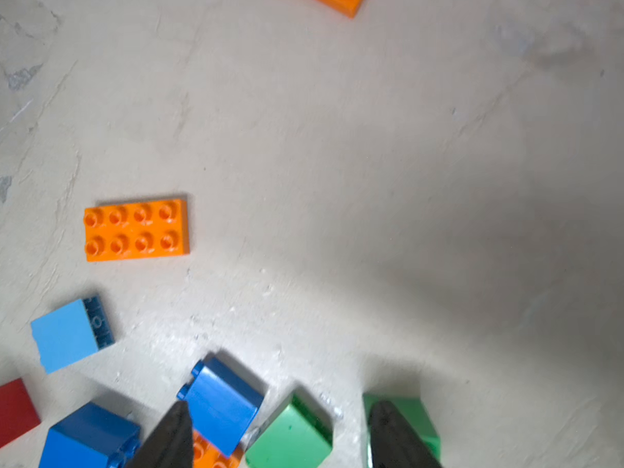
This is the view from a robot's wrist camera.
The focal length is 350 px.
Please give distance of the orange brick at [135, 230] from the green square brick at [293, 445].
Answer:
145 millimetres
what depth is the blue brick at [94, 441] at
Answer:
193 millimetres
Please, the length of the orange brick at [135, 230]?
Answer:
66 millimetres
